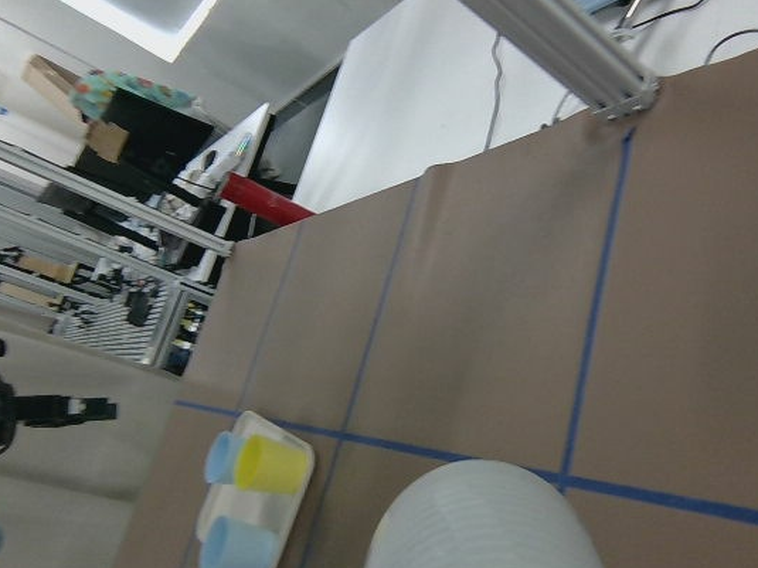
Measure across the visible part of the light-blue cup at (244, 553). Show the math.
True span ≈ 9.5 cm
Edges: (205, 542), (271, 562)
Span in the image = √((271 - 205)² + (562 - 542)²) = 69 px
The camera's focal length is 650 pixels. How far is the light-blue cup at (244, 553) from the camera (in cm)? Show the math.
Depth = focal length · true span / span in the image = 650 · 9.5 / 69 = 89.5 cm
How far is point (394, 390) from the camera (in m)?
0.833
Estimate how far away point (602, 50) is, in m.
0.606
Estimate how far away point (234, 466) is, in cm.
94.6
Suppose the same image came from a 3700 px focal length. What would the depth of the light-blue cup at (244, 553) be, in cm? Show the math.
Depth = focal length · true span / span in the image = 3700 · 9.5 / 69 = 509.4 cm
